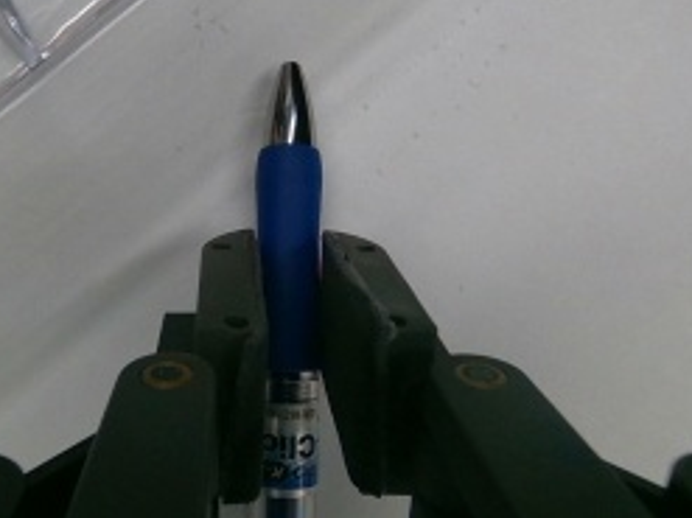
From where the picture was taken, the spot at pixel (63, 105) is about 10.4 centimetres away.
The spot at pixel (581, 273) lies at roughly 12.6 centimetres from the camera.
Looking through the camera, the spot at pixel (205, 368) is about 6.9 centimetres away.
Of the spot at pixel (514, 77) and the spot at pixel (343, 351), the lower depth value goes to the spot at pixel (343, 351).
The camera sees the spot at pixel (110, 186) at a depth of 10.5 centimetres.
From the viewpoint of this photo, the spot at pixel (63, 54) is 10.4 centimetres away.
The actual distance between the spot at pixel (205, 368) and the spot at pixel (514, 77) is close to 8.9 centimetres.
